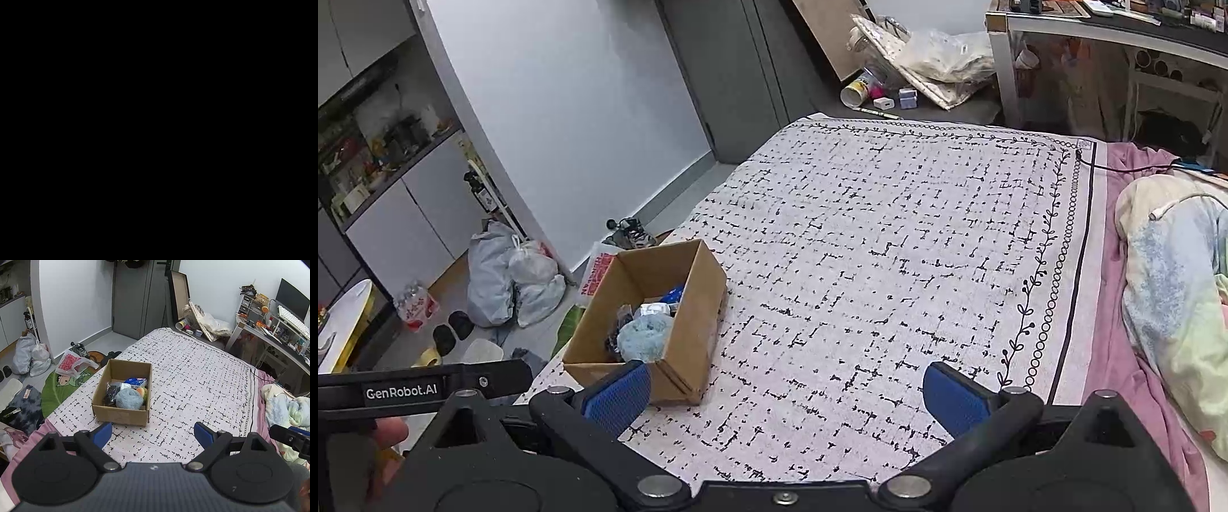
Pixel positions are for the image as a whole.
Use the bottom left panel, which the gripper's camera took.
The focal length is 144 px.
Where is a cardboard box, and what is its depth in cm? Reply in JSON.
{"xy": [120, 415], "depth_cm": 36.7}
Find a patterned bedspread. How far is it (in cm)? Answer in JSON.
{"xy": [194, 376], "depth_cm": 59.9}
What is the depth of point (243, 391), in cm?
56.7
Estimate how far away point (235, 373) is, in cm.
64.7
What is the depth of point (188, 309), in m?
0.974
